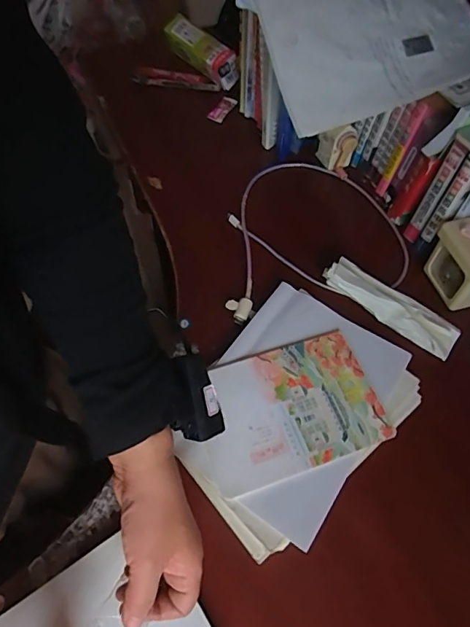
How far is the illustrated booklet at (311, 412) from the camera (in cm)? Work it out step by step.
Edge pixels: (207, 453), (375, 391)
True span ~ 20.2 cm
Span in pixels = sqrt((375 - 207)**2 + (453 - 391)**2) = 179 px
Focal length ~ 440 px
Distance from the camera = focal length * true span / span in pixels = 440 * 20.2 / 179 = 49.7 cm
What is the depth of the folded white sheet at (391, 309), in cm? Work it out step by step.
Edge pixels: (327, 268), (452, 348)
True span ~ 19.4 cm
Span in pixels = sqrt((452 - 327)**2 + (348 - 268)**2) = 148 px
Distance from the camera = focal length * true span / span in pixels = 440 * 19.4 / 148 = 57.7 cm
